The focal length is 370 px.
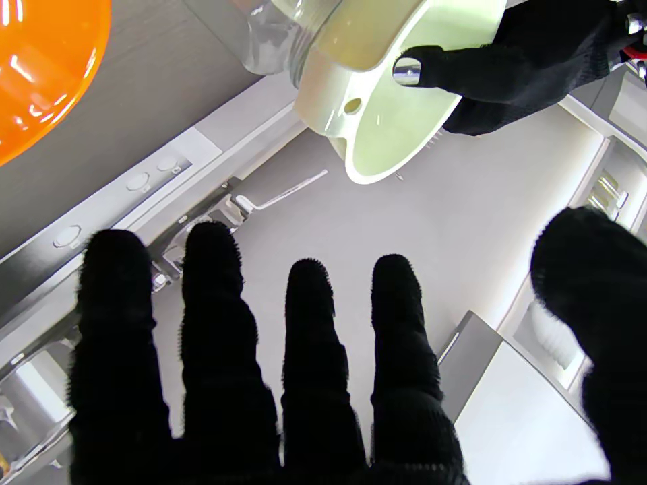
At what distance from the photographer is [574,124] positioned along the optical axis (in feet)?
2.249

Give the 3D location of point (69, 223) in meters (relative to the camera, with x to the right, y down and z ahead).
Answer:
(-0.298, -0.023, 0.408)

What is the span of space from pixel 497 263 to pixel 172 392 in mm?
460

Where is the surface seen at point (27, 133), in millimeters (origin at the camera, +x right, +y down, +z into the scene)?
(-169, -62, 196)

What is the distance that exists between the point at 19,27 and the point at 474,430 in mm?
546

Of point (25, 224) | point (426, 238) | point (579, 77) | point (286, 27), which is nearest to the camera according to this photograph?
point (286, 27)

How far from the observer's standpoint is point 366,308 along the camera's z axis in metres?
0.472

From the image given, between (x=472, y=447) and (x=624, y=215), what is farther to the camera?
(x=624, y=215)

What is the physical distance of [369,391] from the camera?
1.439ft

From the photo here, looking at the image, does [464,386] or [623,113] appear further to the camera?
[623,113]

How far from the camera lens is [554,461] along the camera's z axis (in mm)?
468

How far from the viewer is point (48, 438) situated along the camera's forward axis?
336 mm

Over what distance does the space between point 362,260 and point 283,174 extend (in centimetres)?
15.8

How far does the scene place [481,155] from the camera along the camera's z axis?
60.9 centimetres

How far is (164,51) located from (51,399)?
0.356 m

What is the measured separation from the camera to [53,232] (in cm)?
40.0

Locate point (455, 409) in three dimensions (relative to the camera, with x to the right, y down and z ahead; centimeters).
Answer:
(15.6, 19.8, 45.1)

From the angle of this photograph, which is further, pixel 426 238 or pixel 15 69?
pixel 426 238

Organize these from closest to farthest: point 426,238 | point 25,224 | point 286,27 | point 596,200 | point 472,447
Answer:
point 286,27
point 25,224
point 472,447
point 426,238
point 596,200

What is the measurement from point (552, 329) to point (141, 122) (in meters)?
0.593

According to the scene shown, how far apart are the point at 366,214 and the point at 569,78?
31.6cm

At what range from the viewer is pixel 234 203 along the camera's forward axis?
473 millimetres

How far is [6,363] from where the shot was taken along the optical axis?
0.348m
